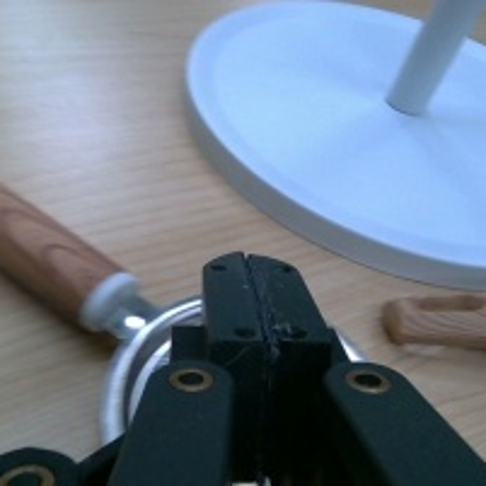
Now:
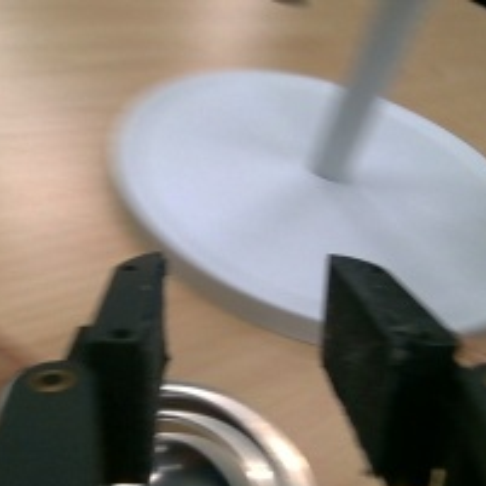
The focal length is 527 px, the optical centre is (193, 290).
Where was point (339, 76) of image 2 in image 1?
[414, 10]
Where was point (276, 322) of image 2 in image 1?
[351, 248]
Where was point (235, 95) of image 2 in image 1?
[308, 25]
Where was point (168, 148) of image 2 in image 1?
[240, 74]
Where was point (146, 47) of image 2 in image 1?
out of view
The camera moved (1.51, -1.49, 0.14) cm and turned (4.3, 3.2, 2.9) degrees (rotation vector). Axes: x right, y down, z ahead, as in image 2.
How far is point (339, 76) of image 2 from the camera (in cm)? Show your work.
Match in image 1: (414, 10)
Lens distortion: small
With the camera's turn undone = (414, 10) rotated by (-4.3, -3.2, -2.9) degrees = (360, 55)
Shift in x = 360 − 339 = 21 px
Pixels from centre = 360 − 193 = 167 px
Depth = (focal length × move right − pixels from centre × move ahead) ÷ shift = (527 × 1.51 − 167 × 0.14) ÷ 21 = (795.77 − 23.38) ÷ 21 = 772.39 ÷ 21 = 36.8 cm
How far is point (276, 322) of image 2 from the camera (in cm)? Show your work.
Match in image 1: (351, 248)
Lens distortion: small
With the camera's turn undone = (351, 248) rotated by (-4.3, -3.2, -2.9) degrees = (318, 281)
Shift in x = 318 − 276 = 42 px
Pixels from centre = 318 − 193 = 125 px
Depth = (focal length × move right − pixels from centre × move ahead) ÷ shift = (527 × 1.51 − 125 × 0.14) ÷ 42 = (795.77 − 17.5) ÷ 42 = 778.27 ÷ 42 = 18.5 cm
